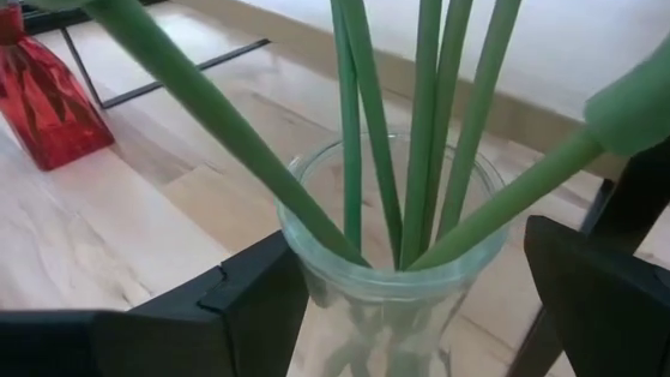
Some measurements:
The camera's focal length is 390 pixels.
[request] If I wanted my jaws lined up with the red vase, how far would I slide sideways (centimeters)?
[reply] Roughly 25.1 cm to the left.
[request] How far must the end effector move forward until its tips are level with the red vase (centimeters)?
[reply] 17.5 cm in the pointing direction.
